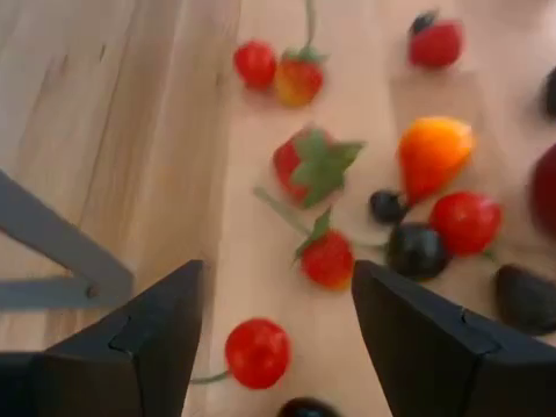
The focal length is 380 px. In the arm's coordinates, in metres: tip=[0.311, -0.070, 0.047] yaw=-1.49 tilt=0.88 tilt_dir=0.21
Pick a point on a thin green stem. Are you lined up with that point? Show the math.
Thin green stem: at (208, 381)
Spot straight below the gripper: (296, 323)
Error right in the image ≈ -0.037 m
Error up in the image ≈ -0.022 m
Image right, in the arm's axes = (cos(yaw), sin(yaw)) = (cos(-1.49), sin(-1.49)) = (0.081, -0.997)
Image up, in the arm's axes = (-sin(yaw), cos(yaw)) = (0.997, 0.081)
Move = error right · image right + error up · image up = -0.037 · (0.081, -0.997) + (-0.022) · (0.997, 0.081) = (-0.025, 0.035) m
Goal = tip + move = (0.311, -0.070) + (-0.025, 0.035) = (0.286, -0.035) m
Length of the move = √((-0.025)² + 0.035²) = 0.043 m
Lined up (within 0.02 m)? 0.043 ≥ 0.02, so no
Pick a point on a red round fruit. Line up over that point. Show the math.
Red round fruit: at (257, 345)
Spot straight below the gripper: (296, 323)
Error right in the image ≈ -0.014 m
Error up in the image ≈ -0.011 m
Image right, in the arm's axes = (cos(yaw), sin(yaw)) = (cos(-1.49), sin(-1.49)) = (0.081, -0.997)
Image up, in the arm's axes = (-sin(yaw), cos(yaw)) = (0.997, 0.081)
Move = error right · image right + error up · image up = -0.014 · (0.081, -0.997) + (-0.011) · (0.997, 0.081) = (-0.012, 0.013) m
Goal = tip + move = (0.311, -0.070) + (-0.012, 0.013) = (0.299, -0.057) m
Length of the move = √((-0.012)² + 0.013²) = 0.018 m
Already lined up (within 0.02 m)? 0.018 < 0.02, so yes
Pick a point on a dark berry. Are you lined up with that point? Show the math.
Dark berry: at (533, 301)
Spot straight below the gripper: (296, 323)
Error right in the image ≈ 0.087 m
Error up in the image ≈ 0.001 m
Image right, in the arm's axes = (cos(yaw), sin(yaw)) = (cos(-1.49), sin(-1.49)) = (0.081, -0.997)
Image up, in the arm's axes = (-sin(yaw), cos(yaw)) = (0.997, 0.081)
Move = error right · image right + error up · image up = 0.087 · (0.081, -0.997) + 0.001 · (0.997, 0.081) = (0.008, -0.087) m
Goal = tip + move = (0.311, -0.070) + (0.008, -0.087) = (0.319, -0.157) m
Length of the move = √(0.008² + (-0.087)²) = 0.087 m
Lined up (within 0.02 m)? 0.087 ≥ 0.02, so no
